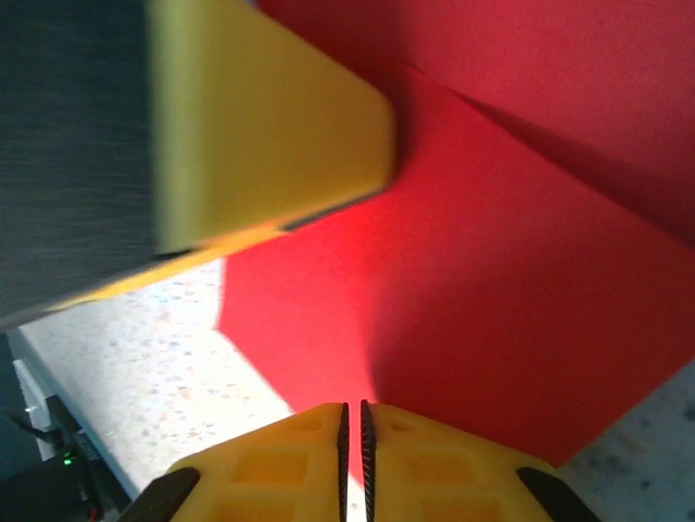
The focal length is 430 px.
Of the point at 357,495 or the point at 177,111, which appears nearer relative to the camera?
the point at 177,111

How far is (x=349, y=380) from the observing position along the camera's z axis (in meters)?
0.105

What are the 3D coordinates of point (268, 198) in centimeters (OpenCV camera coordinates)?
(-1.1, -0.9, 5.8)

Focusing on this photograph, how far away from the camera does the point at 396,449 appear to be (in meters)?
0.067

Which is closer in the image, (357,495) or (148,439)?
(357,495)

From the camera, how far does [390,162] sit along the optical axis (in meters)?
0.073

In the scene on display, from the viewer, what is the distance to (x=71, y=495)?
0.330 meters

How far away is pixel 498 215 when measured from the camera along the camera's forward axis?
2.74 inches

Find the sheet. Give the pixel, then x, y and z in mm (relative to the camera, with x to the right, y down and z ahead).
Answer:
(489,273), at (24, 1, 73)

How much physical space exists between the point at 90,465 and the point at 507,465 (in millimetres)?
386

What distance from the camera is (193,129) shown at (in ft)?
0.168

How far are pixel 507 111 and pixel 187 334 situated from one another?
0.472ft

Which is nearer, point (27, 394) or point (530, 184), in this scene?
point (530, 184)

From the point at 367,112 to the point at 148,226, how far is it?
37 millimetres

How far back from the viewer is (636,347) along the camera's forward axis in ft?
0.197

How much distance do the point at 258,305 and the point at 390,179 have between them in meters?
0.067

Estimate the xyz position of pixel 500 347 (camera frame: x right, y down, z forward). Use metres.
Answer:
(0.027, 0.015, 0.075)

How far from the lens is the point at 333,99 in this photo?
63 millimetres
